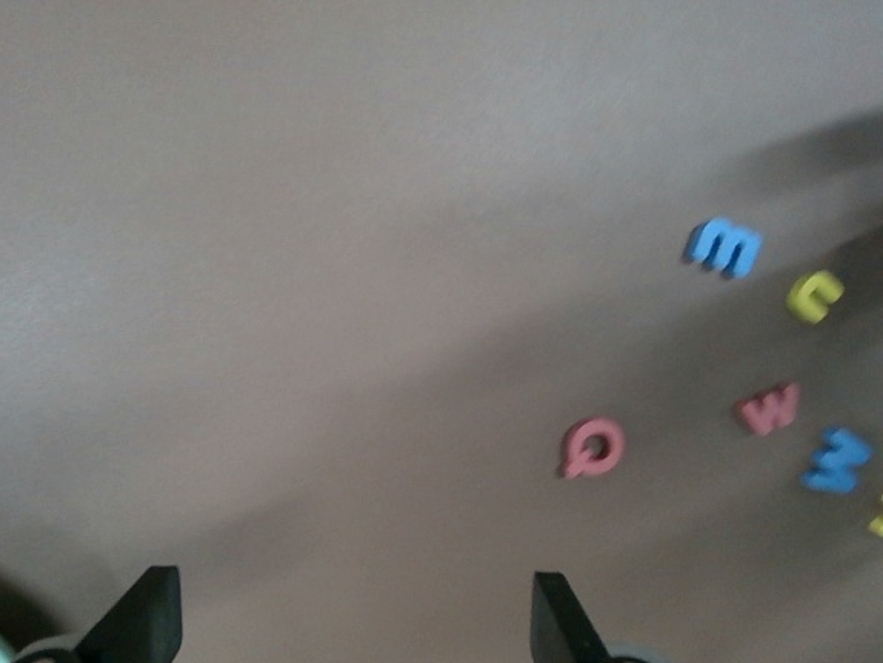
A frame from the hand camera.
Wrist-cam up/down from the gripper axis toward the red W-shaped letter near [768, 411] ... up
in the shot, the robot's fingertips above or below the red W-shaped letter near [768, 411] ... below
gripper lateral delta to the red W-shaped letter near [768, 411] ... 23 centimetres to the right
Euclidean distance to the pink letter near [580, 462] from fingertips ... 21 centimetres
